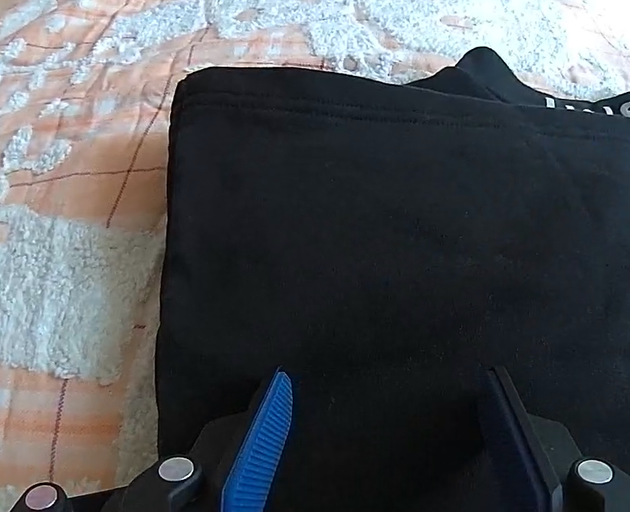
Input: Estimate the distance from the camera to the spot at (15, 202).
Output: 19.3 cm
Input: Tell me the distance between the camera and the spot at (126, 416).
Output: 14.3 cm
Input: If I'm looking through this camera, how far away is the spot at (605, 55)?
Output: 29.6 cm
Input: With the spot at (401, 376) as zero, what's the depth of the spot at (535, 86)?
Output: 12.9 cm
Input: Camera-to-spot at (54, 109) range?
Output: 23.1 cm
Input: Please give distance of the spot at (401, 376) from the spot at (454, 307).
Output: 2.8 cm
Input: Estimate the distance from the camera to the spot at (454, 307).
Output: 13.8 cm
